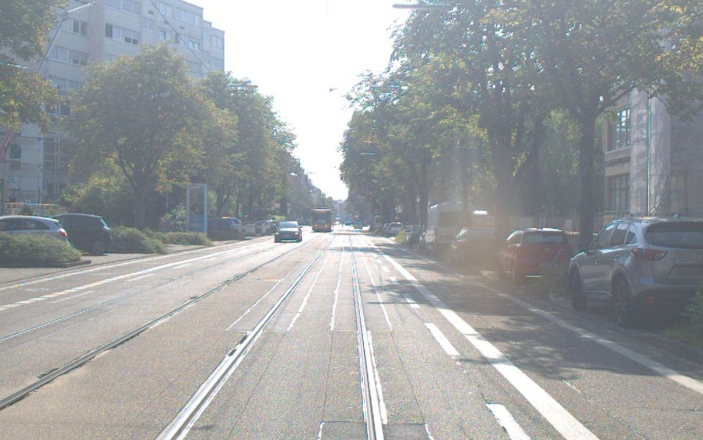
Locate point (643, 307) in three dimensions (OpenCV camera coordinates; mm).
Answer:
(4473, 1284, 14336)

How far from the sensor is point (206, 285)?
21.3m

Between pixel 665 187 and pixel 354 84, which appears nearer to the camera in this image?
pixel 665 187

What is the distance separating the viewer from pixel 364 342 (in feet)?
38.9

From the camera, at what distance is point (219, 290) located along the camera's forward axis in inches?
773

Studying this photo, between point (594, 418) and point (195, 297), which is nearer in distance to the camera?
point (594, 418)

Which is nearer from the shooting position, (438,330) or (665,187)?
(438,330)

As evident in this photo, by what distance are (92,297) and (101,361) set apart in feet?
27.6

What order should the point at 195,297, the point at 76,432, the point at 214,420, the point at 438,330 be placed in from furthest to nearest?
the point at 195,297
the point at 438,330
the point at 214,420
the point at 76,432

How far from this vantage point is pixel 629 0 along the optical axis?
1832 centimetres

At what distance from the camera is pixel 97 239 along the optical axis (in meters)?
37.8

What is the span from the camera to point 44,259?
28252 mm

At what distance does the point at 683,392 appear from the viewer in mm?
8760

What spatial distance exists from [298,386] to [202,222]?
6141cm

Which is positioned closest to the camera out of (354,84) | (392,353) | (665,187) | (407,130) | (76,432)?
(76,432)

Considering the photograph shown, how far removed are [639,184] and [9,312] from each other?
44.1 metres

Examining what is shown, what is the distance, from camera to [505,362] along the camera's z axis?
10158 mm

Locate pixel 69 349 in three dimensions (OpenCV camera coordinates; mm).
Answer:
(-3235, 1413, 10873)

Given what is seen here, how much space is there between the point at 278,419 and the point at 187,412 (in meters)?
0.75

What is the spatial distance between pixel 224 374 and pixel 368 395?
1.61 metres

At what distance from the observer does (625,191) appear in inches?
2440

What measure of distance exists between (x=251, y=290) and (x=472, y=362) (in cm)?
1012

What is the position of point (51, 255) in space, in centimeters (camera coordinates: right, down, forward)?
(-899, 102, 2845)
